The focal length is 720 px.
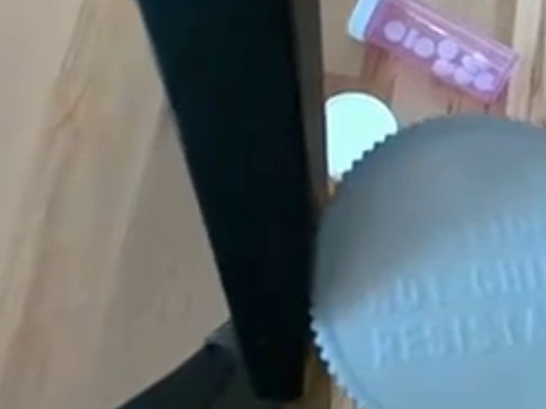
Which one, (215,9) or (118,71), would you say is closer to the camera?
(215,9)

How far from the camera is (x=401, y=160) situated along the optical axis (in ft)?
0.212

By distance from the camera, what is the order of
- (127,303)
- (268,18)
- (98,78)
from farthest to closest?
(98,78) > (127,303) > (268,18)

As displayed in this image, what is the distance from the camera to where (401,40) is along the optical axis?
27.7cm

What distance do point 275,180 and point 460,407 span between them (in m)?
0.025

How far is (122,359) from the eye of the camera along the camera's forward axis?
0.857 feet

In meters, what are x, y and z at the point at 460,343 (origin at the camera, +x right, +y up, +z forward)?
(0.016, -0.012, 0.062)

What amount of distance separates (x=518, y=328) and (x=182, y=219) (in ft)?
0.721

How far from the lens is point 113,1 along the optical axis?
0.305 metres

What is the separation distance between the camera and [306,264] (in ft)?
0.211

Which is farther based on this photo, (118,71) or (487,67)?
(118,71)

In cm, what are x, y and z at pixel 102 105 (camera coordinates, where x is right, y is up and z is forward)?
(-6.6, 4.0, 29.1)

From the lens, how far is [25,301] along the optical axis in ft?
0.887

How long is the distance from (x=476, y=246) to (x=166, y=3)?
0.033 m

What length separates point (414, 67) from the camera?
0.283 meters

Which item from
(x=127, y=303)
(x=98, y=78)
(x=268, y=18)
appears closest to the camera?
(x=268, y=18)

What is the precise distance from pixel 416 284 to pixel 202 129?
23mm

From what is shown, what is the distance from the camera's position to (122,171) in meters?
0.282

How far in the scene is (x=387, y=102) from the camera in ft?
0.918

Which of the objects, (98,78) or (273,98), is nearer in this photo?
(273,98)

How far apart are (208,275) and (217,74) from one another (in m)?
0.214

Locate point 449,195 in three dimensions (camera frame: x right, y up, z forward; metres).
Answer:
(0.016, 0.001, 0.063)
